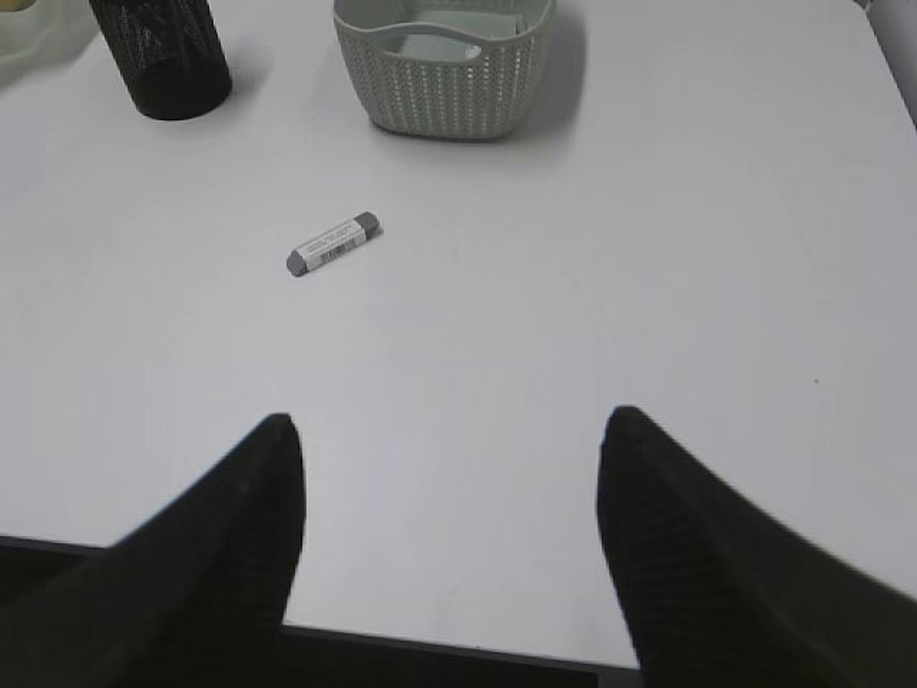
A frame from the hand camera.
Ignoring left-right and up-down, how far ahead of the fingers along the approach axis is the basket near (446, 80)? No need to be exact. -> roughly 39 centimetres
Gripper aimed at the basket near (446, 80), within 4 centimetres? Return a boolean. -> true
